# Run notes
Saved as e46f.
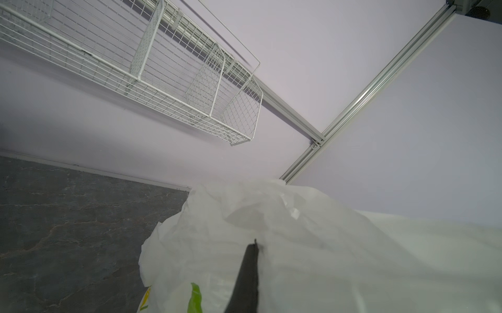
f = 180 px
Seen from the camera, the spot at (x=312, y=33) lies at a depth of 45.0cm.
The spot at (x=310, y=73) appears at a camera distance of 52.5cm.
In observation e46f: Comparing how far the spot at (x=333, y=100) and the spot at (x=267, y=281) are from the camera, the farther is the spot at (x=333, y=100).
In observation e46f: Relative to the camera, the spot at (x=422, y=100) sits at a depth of 57.2cm.
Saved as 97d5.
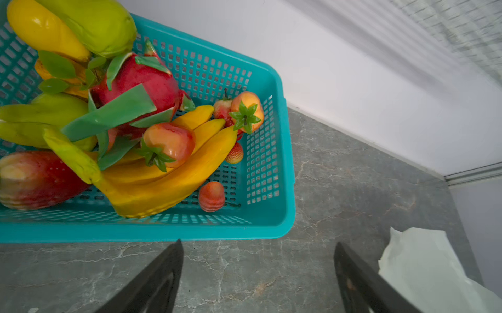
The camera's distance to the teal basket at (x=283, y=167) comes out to 24.3cm.
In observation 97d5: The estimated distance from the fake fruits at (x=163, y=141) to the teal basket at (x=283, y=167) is 15.4cm.
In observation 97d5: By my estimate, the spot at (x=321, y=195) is 38.4cm from the camera.
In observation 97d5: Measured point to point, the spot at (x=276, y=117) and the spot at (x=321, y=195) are 20.7cm apart.
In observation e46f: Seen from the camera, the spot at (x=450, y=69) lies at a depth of 54.8cm.
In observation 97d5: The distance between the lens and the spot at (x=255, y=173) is 29.3cm.
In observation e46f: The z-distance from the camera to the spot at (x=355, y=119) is 69.6cm.
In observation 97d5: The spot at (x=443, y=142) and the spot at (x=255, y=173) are 60.5cm apart.
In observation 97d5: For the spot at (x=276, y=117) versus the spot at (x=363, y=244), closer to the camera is the spot at (x=276, y=117).
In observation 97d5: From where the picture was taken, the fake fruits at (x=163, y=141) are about 20.6cm away.
